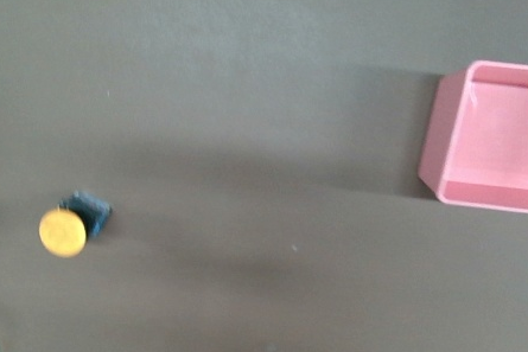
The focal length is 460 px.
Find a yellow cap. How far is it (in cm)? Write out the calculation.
Location: (62, 228)
Endpoints: (39, 232), (86, 232)
Size in the image = 86 - 39 = 47 px
Physical size ≈ 3.9 cm
Depth = focal length × physical size / size in the image = 460 × 3.9 / 47 = 38.2 cm
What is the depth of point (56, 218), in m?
0.380
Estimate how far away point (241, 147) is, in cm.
43.1
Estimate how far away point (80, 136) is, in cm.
43.4
